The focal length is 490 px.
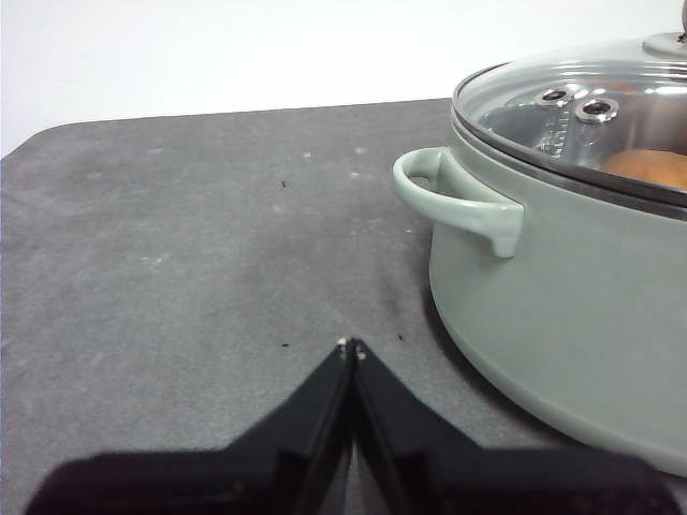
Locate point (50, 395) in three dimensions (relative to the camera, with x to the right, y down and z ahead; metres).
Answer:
(-0.173, 0.079, 0.283)

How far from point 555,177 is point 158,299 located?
28.2 cm

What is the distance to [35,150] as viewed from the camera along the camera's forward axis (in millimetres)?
623

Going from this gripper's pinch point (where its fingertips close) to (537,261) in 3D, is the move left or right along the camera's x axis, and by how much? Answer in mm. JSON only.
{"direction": "right", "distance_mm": 77}

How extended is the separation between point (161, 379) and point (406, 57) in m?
0.59

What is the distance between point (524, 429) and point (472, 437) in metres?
0.03

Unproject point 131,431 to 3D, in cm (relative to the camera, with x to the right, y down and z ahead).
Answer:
(-11.7, 9.2, 26.0)

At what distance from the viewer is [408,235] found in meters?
0.42

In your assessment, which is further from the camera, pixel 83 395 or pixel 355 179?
pixel 355 179

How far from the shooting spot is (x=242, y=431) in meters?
0.26

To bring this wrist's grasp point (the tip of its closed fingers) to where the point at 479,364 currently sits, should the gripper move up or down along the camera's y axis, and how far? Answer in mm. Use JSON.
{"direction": "down", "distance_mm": 28}

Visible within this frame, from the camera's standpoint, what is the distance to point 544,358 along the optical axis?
0.711 ft

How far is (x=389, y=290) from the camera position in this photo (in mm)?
356

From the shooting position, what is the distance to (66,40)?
2.166 feet

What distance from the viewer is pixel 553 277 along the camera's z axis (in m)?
0.20

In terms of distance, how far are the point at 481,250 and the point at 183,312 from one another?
0.708 feet

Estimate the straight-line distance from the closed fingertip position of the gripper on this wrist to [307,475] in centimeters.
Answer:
6.2

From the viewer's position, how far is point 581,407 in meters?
0.21

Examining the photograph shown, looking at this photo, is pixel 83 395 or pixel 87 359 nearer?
pixel 83 395

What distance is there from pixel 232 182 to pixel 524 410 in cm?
37.5

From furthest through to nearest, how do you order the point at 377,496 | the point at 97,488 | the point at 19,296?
the point at 19,296 > the point at 377,496 > the point at 97,488

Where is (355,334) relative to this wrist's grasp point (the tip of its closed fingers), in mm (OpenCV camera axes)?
(3, 23, 185)

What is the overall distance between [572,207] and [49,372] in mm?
302

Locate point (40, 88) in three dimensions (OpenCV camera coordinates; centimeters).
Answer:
(-43.9, -24.0, 68.9)

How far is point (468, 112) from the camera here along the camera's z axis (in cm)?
24.8

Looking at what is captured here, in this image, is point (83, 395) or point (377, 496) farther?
point (83, 395)

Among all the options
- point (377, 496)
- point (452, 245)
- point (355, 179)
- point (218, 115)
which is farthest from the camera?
point (218, 115)
